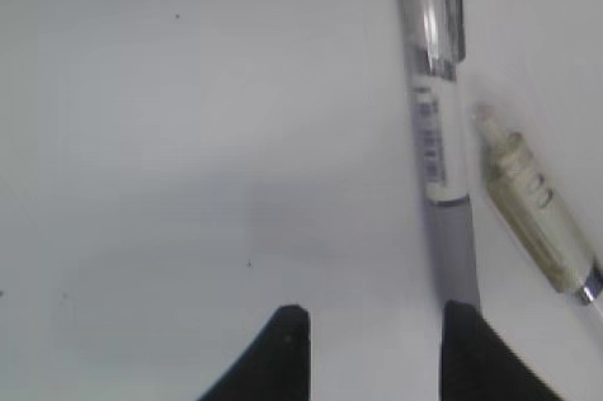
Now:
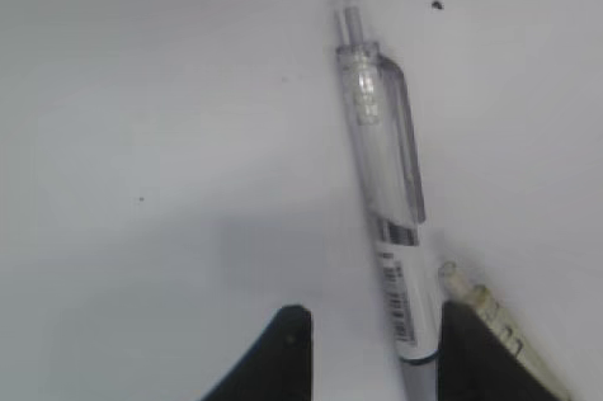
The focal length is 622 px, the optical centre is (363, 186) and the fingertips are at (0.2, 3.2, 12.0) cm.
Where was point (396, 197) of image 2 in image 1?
[437, 26]
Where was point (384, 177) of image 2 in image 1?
[426, 2]
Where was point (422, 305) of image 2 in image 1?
[455, 144]
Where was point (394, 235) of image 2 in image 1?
[431, 67]
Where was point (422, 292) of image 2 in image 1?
[456, 130]
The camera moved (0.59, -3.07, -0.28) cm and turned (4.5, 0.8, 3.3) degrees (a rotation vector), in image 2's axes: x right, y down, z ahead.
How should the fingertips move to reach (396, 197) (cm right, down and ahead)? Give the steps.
Match in image 1: (437, 26)
Lens distortion: small
With the camera's turn undone = (437, 26) rotated by (-4.5, -0.8, -3.3) degrees = (419, 74)
Parallax in y = 74 - 197 = -123 px
Pixels from centre = 74 - 186 = -112 px
Depth = (focal length · move down - pixels from centre · move ahead) / parallax = (622 · (-3.07) - (-112) · (-0.28)) / (-123) = (-1909.54 - 31.36) / (-123) = -1940.9 / (-123) = 15.8 cm
Right of the camera = (x - centre x) · depth / focal length = (396 - 363) · 15.8 / 622 = 0.8 cm
Down from the camera = (y - centre y) · depth / focal length = (197 - 186) · 15.8 / 622 = 0.3 cm
From the fingertips = (right, down, depth) - fingertips = (0.8, 0.3, 15.8) - (0.2, 3.2, 12.0) = (0.6, -2.9, 3.8) cm
Would the fingertips close on that exact spot? no
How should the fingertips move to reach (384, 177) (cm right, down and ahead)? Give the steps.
Match in image 1: (426, 2)
Lens distortion: small
With the camera's turn undone = (426, 2) rotated by (-4.5, -0.8, -3.3) degrees = (407, 51)
Parallax in y = 51 - 177 = -126 px
Pixels from centre = 51 - 186 = -135 px
Depth = (focal length · move down - pixels from centre · move ahead) / parallax = (622 · (-3.07) - (-135) · (-0.28)) / (-126) = (-1909.54 - 37.8) / (-126) = -1947.34 / (-126) = 15.5 cm
Right of the camera = (x - centre x) · depth / focal length = (384 - 363) · 15.5 / 622 = 0.5 cm
Down from the camera = (y - centre y) · depth / focal length = (177 - 186) · 15.5 / 622 = -0.2 cm
From the fingertips = (right, down, depth) - fingertips = (0.5, -0.2, 15.5) - (0.2, 3.2, 12.0) = (0.3, -3.4, 3.5) cm
Would the fingertips close on that exact spot? no
